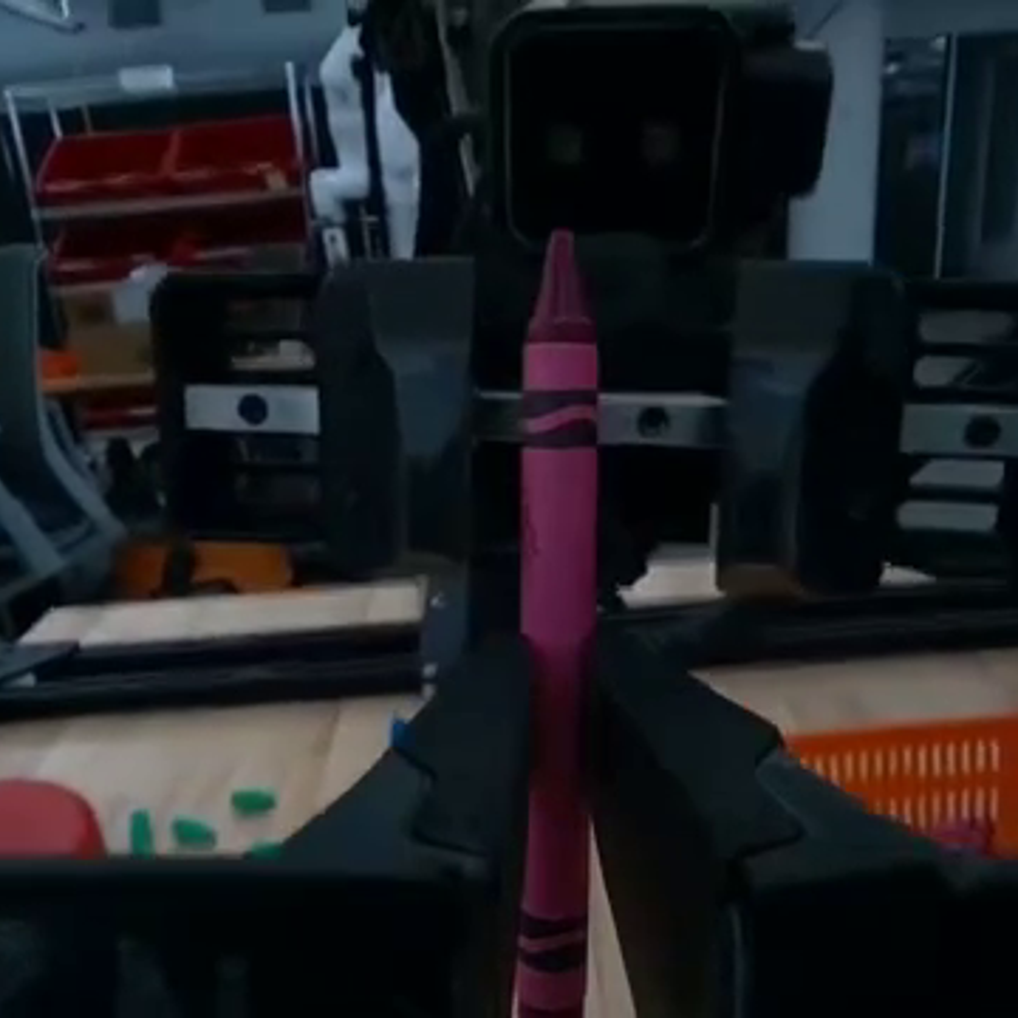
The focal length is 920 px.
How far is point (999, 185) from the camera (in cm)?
511.6
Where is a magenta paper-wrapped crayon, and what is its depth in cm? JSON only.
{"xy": [561, 335], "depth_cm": 10.1}
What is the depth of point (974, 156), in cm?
505.6
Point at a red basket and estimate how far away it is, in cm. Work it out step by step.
Pixel: (103, 168)
Edge pixels: (38, 172), (170, 160)
Apparent span = √((170 − 38)² + (172 − 160)²) = 133 px
Actual span ≈ 52.8 cm
Distance from the camera = focal length × actual span / apparent span = 920 × 52.8 / 133 = 365.2 cm
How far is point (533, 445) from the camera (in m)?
0.101
